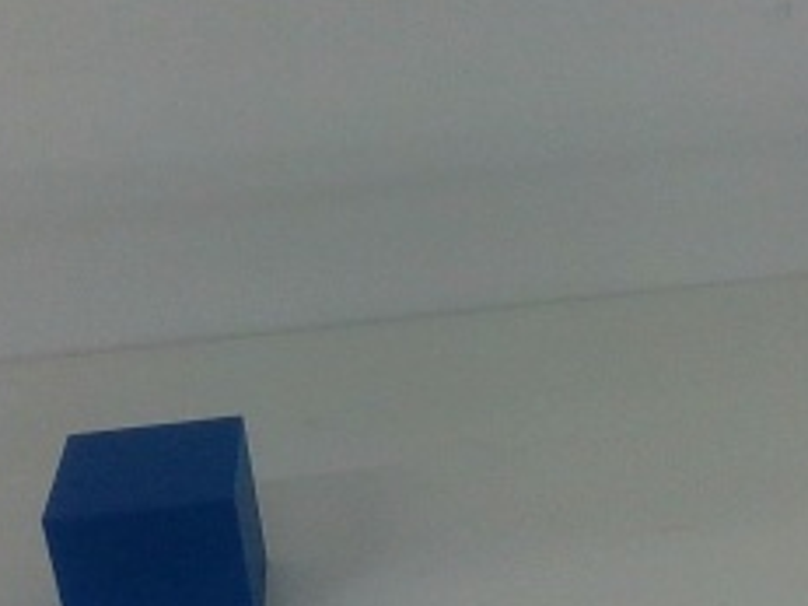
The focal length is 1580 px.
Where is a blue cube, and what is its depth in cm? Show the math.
Pixel: (155, 541)
Edges: (50, 558), (258, 532)
Apparent size = sqrt((258 - 50)^2 + (558 - 532)^2) = 210 px
Physical size ≈ 5.7 cm
Distance = focal length * physical size / apparent size = 1580 * 5.7 / 210 = 42.9 cm
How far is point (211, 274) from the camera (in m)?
0.659
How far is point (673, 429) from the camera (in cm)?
56.1
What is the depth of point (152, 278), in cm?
65.7
